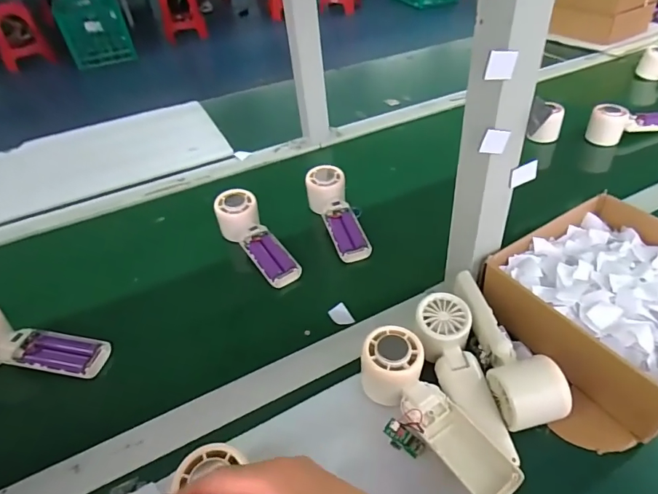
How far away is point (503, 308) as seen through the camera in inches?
18.32

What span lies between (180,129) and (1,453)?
741 mm

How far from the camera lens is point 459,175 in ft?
1.420

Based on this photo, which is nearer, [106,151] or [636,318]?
[636,318]

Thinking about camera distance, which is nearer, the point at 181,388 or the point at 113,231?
the point at 181,388

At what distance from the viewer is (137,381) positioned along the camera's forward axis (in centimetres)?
54.6

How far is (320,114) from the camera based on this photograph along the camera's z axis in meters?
0.790

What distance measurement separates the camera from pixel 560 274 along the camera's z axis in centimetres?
43.8

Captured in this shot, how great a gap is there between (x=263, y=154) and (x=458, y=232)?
45.9 centimetres

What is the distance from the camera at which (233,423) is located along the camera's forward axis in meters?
0.423

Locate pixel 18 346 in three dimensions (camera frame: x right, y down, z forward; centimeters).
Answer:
(-33.1, 10.7, 49.4)

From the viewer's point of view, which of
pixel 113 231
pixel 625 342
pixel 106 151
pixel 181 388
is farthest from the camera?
pixel 106 151

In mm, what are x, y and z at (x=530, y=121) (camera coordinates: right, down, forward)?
(177, -110, 377)

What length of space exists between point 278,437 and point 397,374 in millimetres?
123

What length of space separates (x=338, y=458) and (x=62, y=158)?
2.791 ft

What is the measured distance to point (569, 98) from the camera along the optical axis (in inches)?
41.82

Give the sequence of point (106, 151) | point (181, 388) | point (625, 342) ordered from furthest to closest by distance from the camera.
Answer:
point (106, 151) → point (181, 388) → point (625, 342)

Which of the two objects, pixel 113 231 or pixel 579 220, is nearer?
pixel 579 220

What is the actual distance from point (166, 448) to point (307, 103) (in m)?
0.569

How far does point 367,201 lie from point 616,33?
2.916 ft

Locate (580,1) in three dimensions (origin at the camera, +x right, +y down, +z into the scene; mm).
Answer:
(640, -622, 1080)

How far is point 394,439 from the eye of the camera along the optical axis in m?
0.372

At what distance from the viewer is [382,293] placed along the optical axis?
2.275ft
